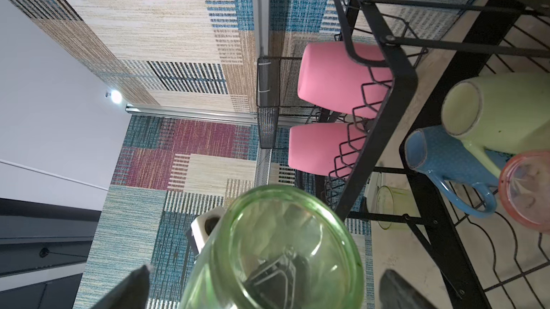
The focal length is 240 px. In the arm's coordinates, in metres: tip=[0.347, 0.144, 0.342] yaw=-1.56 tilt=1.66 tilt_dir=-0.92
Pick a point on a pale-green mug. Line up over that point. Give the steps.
Pale-green mug: pixel (514, 113)
Where the gripper would land: (355, 293)
Gap right in the image ~ 0.158 m
Gap up in the image ~ 0.083 m
Image right, in the arm's axes = (cos(yaw), sin(yaw)) = (cos(-1.56), sin(-1.56)) = (0.011, -1.000)
Image up, in the arm's axes = (-sin(yaw), cos(yaw)) = (1.000, 0.011)
Move = gap right * image right + gap up * image up = 0.158 * (0.011, -1.000) + 0.083 * (1.000, 0.011) = (0.085, -0.157) m
Goal = tip + move = (0.347, 0.144) + (0.085, -0.157) = (0.432, -0.013) m
Length of the move = sqrt(0.085**2 + (-0.157)**2) = 0.179 m
Already lined up (within 0.02 m)? 0.179 >= 0.02, so no
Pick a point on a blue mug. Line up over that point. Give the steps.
Blue mug: pixel (436, 155)
Where the gripper would land: (355, 293)
Gap right in the image ~ 0.161 m
Gap up in the image ~ 0.183 m
Image right, in the arm's axes = (cos(yaw), sin(yaw)) = (cos(-1.56), sin(-1.56)) = (0.011, -1.000)
Image up, in the arm's axes = (-sin(yaw), cos(yaw)) = (1.000, 0.011)
Move = gap right * image right + gap up * image up = 0.161 * (0.011, -1.000) + 0.183 * (1.000, 0.011) = (0.185, -0.159) m
Goal = tip + move = (0.347, 0.144) + (0.185, -0.159) = (0.532, -0.015) m
Length of the move = sqrt(0.185**2 + (-0.159)**2) = 0.244 m
Already lined up (within 0.02 m)? 0.244 >= 0.02, so no
